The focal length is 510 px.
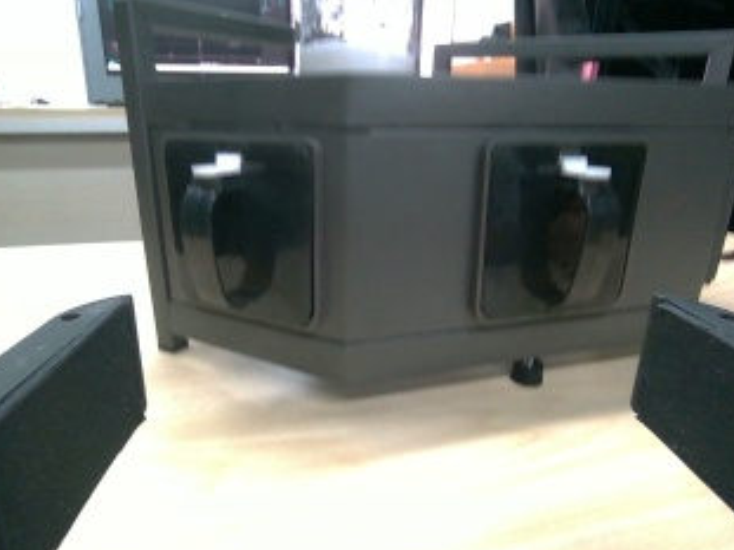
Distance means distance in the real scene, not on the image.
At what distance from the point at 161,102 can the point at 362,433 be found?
0.124 m

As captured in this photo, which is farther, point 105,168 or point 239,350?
point 105,168

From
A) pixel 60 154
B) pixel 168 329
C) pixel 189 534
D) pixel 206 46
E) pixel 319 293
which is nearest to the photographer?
pixel 189 534

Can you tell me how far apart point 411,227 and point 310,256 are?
0.103 ft

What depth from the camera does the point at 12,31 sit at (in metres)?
2.688

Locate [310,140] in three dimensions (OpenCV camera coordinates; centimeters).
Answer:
(-1.6, -3.7, 14.2)

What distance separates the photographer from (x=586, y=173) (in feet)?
0.524

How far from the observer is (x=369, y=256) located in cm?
15.1

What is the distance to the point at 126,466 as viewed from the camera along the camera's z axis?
136 mm

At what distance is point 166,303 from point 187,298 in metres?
0.012

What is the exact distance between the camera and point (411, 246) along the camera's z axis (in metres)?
0.156

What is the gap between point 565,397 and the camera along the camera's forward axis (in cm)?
18.4

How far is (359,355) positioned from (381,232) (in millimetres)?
39

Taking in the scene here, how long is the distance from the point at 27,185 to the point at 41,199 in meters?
0.053

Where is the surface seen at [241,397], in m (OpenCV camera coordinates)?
(-0.043, 0.042, 0.173)

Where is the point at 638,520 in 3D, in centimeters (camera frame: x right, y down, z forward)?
(6.7, 6.1, 12.9)

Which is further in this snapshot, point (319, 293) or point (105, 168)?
point (105, 168)

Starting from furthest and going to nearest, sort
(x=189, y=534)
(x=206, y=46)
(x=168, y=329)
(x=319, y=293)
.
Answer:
(x=206, y=46) → (x=168, y=329) → (x=319, y=293) → (x=189, y=534)

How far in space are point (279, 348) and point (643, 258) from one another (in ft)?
0.459

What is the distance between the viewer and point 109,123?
57.30 inches

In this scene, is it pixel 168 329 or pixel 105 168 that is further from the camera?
pixel 105 168

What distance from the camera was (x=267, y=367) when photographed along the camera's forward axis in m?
0.194

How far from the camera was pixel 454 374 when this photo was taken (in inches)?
7.76
